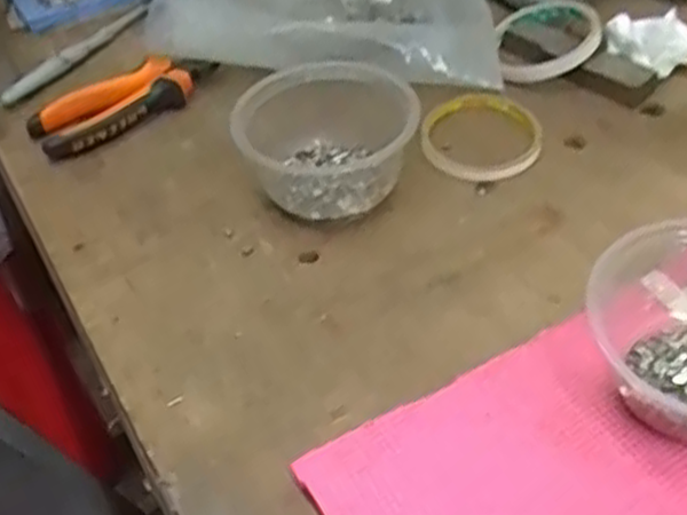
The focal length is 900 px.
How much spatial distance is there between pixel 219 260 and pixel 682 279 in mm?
272

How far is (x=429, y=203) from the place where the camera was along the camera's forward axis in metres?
0.585

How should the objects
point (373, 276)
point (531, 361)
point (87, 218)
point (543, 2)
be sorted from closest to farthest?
point (531, 361) < point (373, 276) < point (87, 218) < point (543, 2)

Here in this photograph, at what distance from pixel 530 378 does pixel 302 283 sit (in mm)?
149

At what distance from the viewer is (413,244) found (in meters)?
0.557

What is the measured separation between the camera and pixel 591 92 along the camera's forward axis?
25.52 inches

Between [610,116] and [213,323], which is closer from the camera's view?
[213,323]

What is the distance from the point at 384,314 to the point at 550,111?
0.715 ft

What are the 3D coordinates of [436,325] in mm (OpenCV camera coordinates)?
(53, 38, 508)

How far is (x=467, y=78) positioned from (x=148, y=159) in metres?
0.237

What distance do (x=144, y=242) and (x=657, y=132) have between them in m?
0.354

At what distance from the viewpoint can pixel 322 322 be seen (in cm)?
51.5

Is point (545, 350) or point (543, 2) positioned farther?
point (543, 2)

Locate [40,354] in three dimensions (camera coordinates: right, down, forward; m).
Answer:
(-0.423, 0.135, 1.260)

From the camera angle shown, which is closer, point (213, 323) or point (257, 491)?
point (257, 491)

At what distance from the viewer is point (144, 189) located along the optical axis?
0.614 meters

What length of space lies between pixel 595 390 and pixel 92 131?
15.26 inches

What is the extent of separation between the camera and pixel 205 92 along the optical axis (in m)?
0.679

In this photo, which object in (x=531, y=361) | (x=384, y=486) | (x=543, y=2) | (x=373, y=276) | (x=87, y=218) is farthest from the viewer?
(x=543, y=2)

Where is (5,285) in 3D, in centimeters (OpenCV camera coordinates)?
(-43.6, 3.6, 116.3)

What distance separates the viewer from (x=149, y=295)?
0.538 meters

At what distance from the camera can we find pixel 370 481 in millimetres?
427

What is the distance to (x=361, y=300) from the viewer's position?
0.525m
